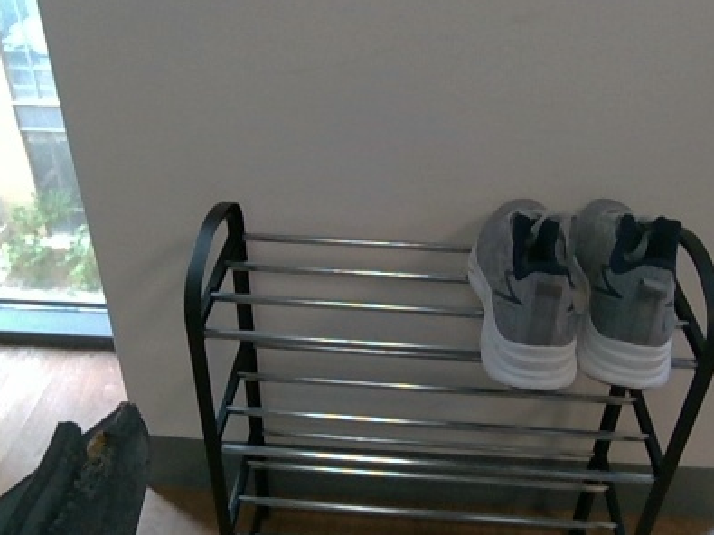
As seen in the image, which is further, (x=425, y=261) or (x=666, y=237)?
(x=425, y=261)

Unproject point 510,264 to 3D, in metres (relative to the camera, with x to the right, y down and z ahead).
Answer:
(0.136, -0.002, 0.636)

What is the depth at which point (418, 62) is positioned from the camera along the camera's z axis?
69.7cm

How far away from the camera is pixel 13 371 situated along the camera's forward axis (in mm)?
1288

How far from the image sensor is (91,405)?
3.979 feet

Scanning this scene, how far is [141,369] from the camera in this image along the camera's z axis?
0.965m

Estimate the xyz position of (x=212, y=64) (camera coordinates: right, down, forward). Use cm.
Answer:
(-14.3, -20.1, 71.8)

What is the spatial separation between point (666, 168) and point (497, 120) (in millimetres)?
182

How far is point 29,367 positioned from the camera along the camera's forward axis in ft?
4.256

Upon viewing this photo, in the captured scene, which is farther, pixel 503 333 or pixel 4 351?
pixel 4 351

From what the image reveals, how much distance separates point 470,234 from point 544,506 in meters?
0.450

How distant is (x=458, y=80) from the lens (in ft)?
2.309

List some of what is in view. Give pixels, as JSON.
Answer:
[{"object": "rack", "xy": [425, 458]}]

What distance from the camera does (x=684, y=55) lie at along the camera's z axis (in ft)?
2.202

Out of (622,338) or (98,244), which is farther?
(98,244)

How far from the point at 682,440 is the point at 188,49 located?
1.951ft

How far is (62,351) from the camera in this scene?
1.337 meters

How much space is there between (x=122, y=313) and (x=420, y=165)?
42.3cm
